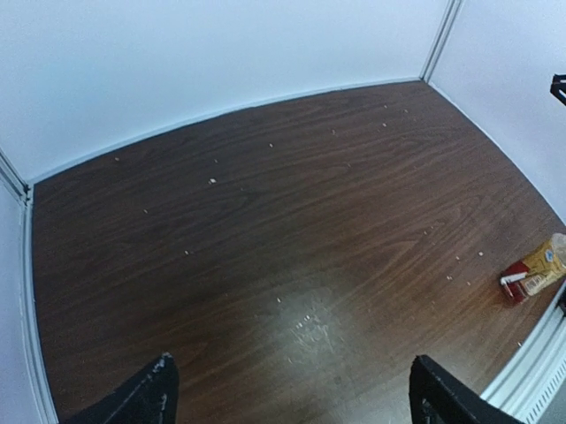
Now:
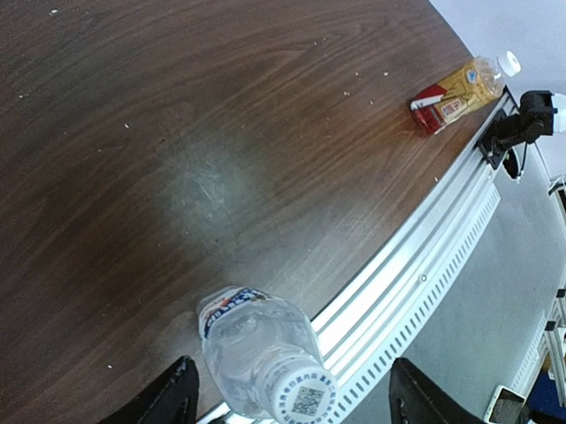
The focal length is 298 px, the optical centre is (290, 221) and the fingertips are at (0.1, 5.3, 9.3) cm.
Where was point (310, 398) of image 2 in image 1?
out of view
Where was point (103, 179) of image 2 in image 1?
[257, 339]
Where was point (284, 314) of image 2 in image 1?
out of view
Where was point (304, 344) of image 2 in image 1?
out of view
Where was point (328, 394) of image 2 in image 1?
out of view
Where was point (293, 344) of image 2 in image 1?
out of view
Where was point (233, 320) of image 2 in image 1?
out of view
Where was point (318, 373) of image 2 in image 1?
out of view
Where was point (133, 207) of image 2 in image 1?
[280, 365]
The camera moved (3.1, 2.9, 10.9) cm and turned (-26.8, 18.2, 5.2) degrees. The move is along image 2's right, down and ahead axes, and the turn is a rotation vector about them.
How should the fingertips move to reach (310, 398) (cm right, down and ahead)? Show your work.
Match in image 1: out of view, so can't triangulate
Depth ≈ 10.1 cm
Right of the camera ≈ 0.8 cm
Down from the camera ≈ 6.9 cm
From the fingertips = (right, down, depth) - fingertips = (0.8, 6.9, 10.1) - (0.1, 5.3, 9.3) = (0.7, 1.6, 0.8) cm
Between the fingers? maybe
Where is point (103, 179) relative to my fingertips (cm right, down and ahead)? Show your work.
Match in image 1: (257, 339)
Lens distortion: too large to triangulate
Depth ≈ 25.4 cm
Right of the camera ≈ -18.7 cm
Down from the camera ≈ -4.1 cm
From the fingertips = (right, down, depth) - fingertips = (-18.7, -4.1, 25.4) - (0.1, 5.3, 9.3) = (-18.8, -9.4, 16.1) cm
Between the fingers? no
